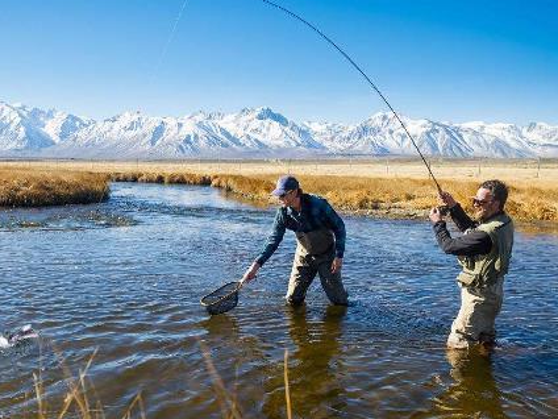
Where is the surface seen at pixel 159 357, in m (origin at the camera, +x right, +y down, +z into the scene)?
(-1.69, 2.10, 7.97)

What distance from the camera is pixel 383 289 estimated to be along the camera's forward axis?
13204 mm

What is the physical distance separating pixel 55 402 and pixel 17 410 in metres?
0.42

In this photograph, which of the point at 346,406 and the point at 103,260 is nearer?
the point at 346,406

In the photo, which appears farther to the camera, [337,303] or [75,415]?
[337,303]

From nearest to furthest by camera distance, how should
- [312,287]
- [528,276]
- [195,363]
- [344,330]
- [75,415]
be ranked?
1. [75,415]
2. [195,363]
3. [344,330]
4. [312,287]
5. [528,276]

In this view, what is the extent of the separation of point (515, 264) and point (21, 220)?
64.4 feet

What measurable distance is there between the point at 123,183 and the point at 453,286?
5343cm

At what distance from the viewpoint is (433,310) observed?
449 inches

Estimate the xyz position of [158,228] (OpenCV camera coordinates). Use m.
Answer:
(-5.07, 0.80, 23.62)

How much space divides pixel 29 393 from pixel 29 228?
16.9m

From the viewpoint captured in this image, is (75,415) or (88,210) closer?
(75,415)

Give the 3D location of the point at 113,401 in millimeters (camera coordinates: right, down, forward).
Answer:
(-1922, 2228, 6500)

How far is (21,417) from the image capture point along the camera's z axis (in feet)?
19.3

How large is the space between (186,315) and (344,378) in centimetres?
368

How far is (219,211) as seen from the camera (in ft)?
106

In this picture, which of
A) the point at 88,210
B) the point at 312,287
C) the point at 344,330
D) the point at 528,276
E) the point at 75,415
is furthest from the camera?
the point at 88,210

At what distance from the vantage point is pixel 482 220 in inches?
297

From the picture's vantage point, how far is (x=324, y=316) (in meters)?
10.4

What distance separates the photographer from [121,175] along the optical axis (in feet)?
223

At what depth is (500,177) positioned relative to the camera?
70.9 metres

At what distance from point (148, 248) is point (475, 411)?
1317cm

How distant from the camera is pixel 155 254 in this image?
16.9 metres
